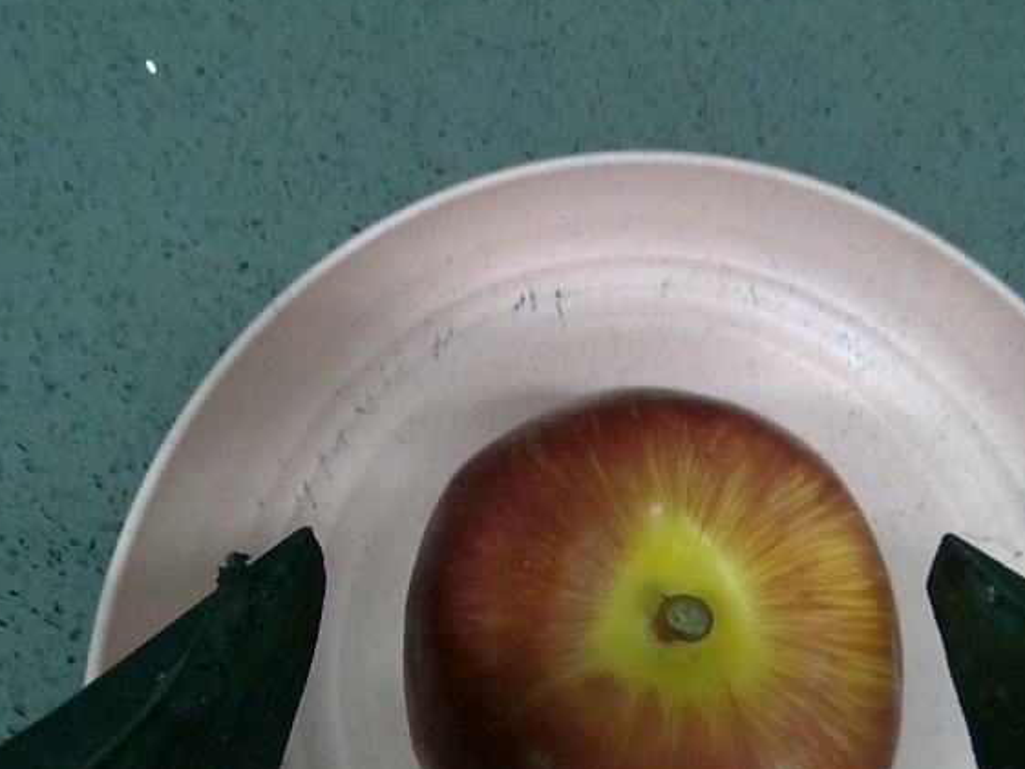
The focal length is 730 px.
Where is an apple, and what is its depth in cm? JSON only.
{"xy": [655, 643], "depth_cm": 9.3}
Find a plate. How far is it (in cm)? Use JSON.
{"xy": [541, 285], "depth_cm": 17.9}
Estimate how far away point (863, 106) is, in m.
0.223
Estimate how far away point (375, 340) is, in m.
0.167
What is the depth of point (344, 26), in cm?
21.2
